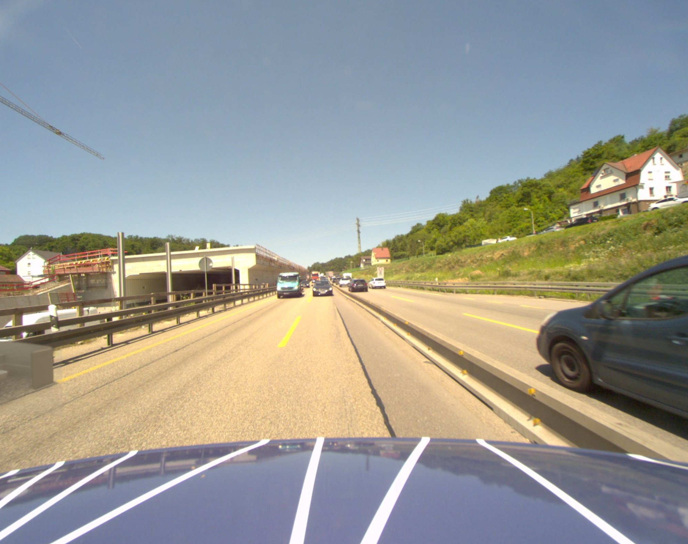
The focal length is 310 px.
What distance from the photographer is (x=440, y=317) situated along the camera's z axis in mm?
12368

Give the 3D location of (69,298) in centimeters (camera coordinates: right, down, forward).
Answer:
(-3336, 325, 3516)

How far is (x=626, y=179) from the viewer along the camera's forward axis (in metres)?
58.9

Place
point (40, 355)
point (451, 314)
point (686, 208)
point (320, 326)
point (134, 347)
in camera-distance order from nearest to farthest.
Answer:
1. point (40, 355)
2. point (134, 347)
3. point (320, 326)
4. point (451, 314)
5. point (686, 208)

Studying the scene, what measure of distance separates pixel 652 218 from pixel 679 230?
15.6 ft

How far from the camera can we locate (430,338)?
596 cm

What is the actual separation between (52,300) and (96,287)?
5.91 metres

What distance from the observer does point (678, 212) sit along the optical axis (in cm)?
3035

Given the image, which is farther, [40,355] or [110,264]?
[110,264]

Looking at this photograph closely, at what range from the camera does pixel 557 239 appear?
4386 cm

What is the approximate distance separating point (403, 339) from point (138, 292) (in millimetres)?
46425

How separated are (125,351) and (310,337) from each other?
489 cm

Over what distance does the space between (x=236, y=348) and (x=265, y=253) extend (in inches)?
1560

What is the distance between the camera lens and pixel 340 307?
17683 mm

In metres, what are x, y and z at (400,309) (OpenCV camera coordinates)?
(2.74, 1.88, 15.59)

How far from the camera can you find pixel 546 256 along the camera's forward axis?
132ft

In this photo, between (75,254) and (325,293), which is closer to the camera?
(325,293)

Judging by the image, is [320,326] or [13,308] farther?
[13,308]

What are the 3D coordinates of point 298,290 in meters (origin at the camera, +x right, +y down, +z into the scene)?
(-4.10, 1.63, 26.74)

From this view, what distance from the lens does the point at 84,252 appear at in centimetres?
3948

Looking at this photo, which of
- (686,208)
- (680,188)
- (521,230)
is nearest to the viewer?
(686,208)

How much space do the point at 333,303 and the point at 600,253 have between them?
95.3 ft

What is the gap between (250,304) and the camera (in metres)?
21.3
